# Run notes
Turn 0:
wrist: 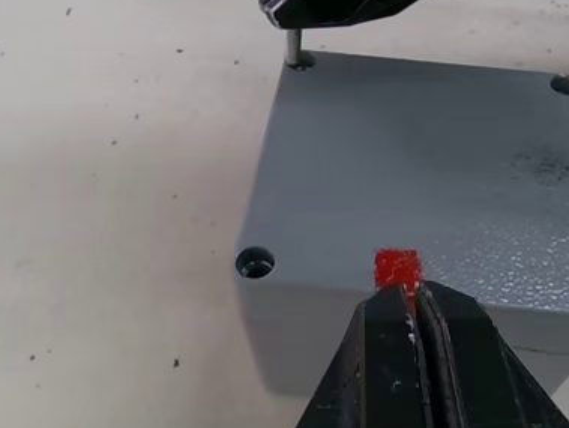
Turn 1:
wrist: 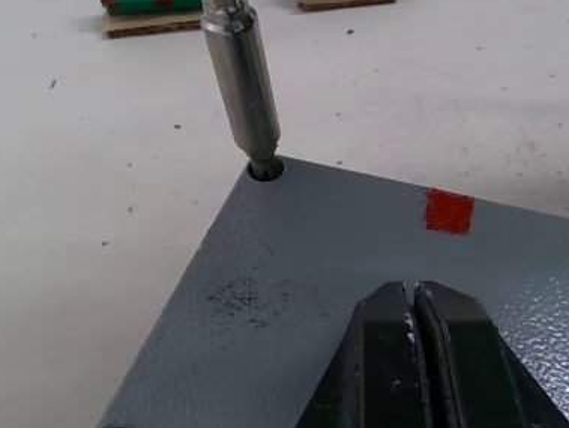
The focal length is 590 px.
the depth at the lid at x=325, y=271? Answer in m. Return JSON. {"result_m": 0.109}
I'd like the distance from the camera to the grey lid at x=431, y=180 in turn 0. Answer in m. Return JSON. {"result_m": 0.123}
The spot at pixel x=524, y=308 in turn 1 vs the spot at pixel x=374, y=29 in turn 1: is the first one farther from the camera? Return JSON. {"result": false}
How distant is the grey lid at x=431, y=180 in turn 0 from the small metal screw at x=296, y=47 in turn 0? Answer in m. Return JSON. {"result_m": 0.047}
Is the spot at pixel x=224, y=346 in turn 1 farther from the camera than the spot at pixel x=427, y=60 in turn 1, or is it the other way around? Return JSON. {"result": "spot at pixel x=427, y=60 in turn 1"}
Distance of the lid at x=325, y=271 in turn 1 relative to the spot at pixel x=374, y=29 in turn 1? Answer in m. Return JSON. {"result_m": 0.174}
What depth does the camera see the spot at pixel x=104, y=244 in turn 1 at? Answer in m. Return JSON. {"result_m": 0.193}
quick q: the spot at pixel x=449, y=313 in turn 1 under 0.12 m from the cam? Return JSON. {"result": true}
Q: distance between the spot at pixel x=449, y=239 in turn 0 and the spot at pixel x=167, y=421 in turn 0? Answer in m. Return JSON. {"result_m": 0.091}
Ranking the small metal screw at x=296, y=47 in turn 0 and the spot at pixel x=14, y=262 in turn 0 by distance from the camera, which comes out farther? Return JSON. {"result": "spot at pixel x=14, y=262 in turn 0"}
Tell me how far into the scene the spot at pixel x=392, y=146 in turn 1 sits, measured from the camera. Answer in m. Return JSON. {"result_m": 0.210}
